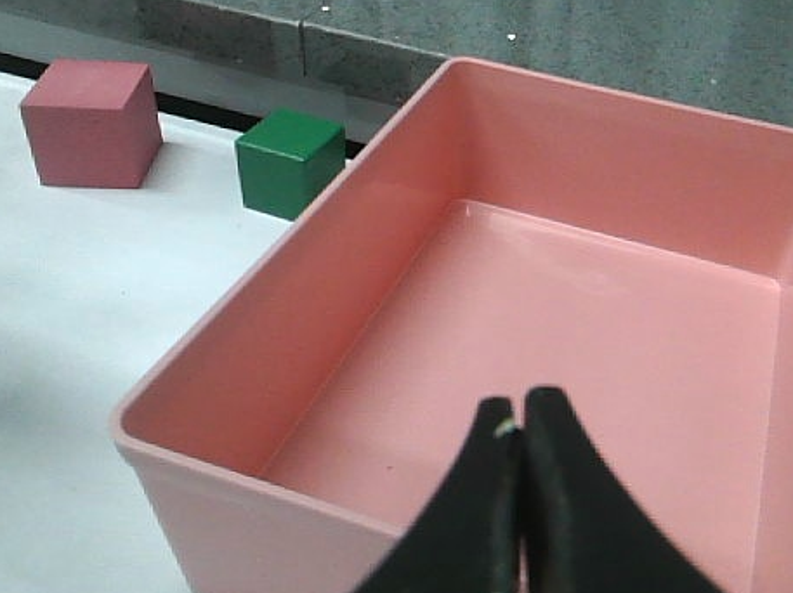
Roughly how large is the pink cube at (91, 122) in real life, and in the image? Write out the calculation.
True size ~ 8.2 cm
Opposite edges: (91, 61), (91, 186)
Size in the image = 186 - 61 = 125 px
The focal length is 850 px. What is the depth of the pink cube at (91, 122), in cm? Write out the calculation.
Distance from the camera = focal length * true size / size in the image = 850 * 8.2 / 125 = 55.8 cm
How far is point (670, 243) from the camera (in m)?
0.538
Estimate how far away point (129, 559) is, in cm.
35.1
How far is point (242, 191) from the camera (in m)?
0.541
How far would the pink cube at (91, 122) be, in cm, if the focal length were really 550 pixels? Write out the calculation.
Distance from the camera = focal length * true size / size in the image = 550 * 8.2 / 125 = 36.1 cm
